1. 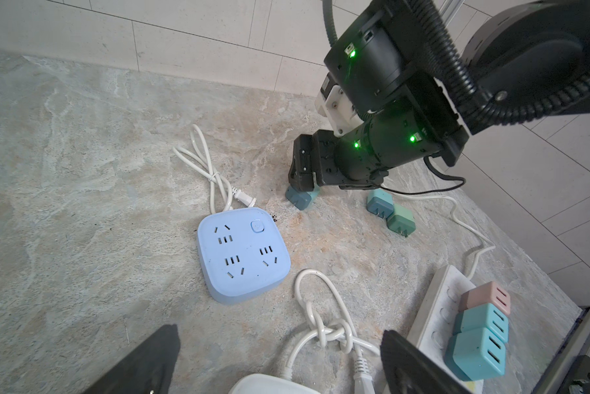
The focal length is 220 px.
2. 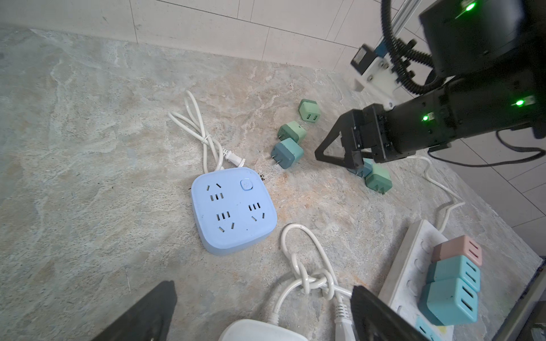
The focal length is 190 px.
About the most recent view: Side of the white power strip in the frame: right.
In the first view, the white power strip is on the right.
